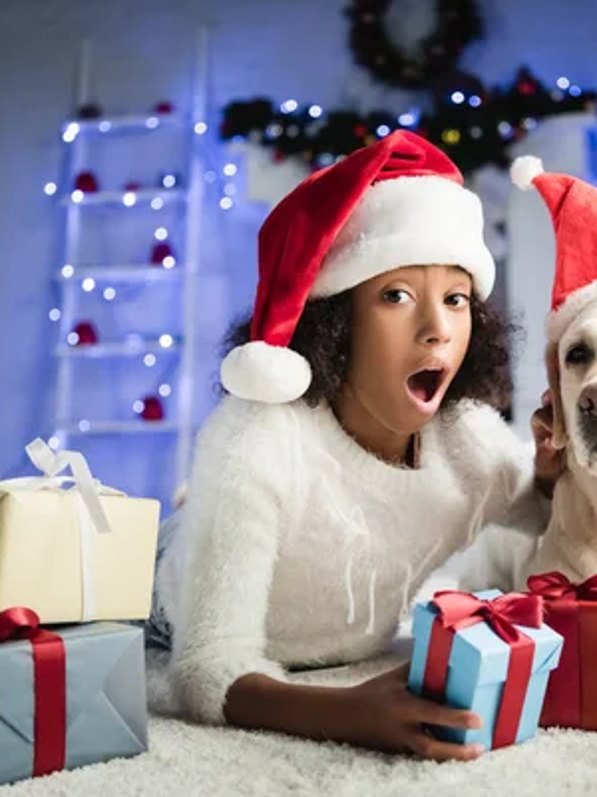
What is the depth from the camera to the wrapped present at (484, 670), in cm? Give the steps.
Edges: (486, 591), (486, 750)
Real span across the view ≈ 17.8 cm
Apparent span = 750 - 591 = 159 px
Focal length ≈ 990 px
Depth = focal length × real span / apparent span = 990 × 17.8 / 159 = 110.8 cm
